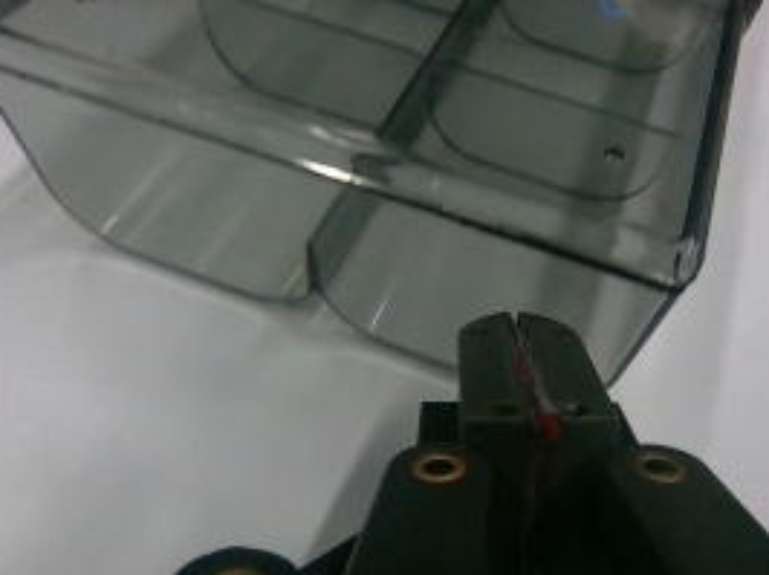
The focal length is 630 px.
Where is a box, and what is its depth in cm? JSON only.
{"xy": [200, 218], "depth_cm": 11.7}
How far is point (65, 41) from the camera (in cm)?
11.7
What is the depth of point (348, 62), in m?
0.180
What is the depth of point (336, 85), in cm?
17.4
